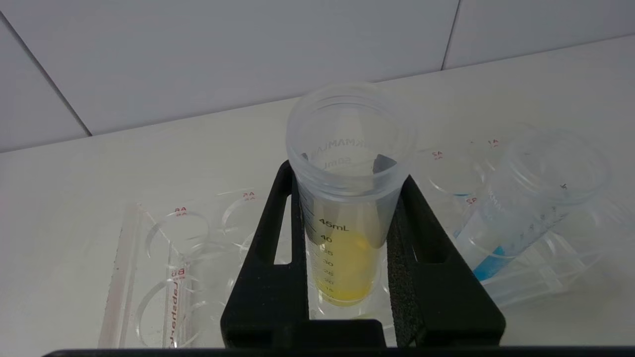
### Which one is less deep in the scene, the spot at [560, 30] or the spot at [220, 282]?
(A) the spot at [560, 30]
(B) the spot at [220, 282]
B

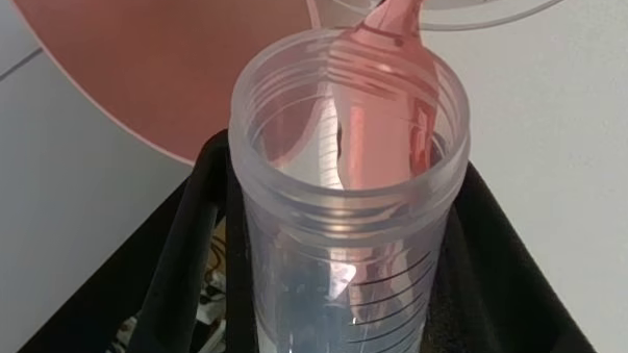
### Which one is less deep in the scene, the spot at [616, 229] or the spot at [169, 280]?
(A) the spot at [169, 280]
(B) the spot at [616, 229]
A

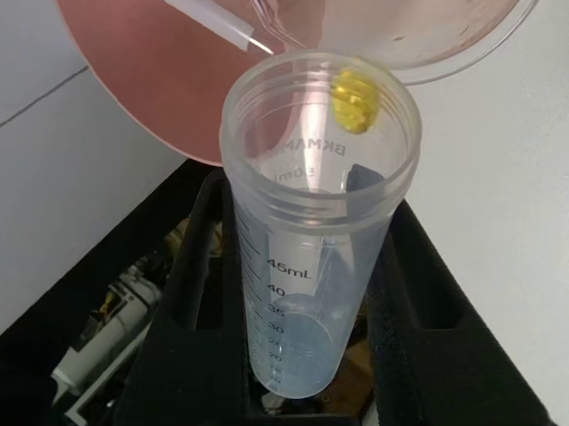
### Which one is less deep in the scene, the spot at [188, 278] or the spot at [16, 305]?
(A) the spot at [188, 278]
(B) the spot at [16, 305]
A

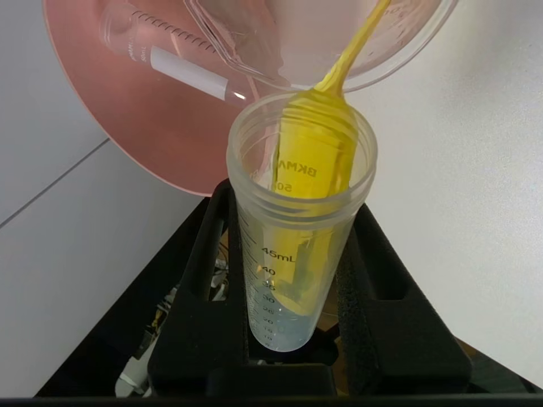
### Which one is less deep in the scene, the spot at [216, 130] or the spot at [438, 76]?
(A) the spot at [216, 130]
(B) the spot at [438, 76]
B

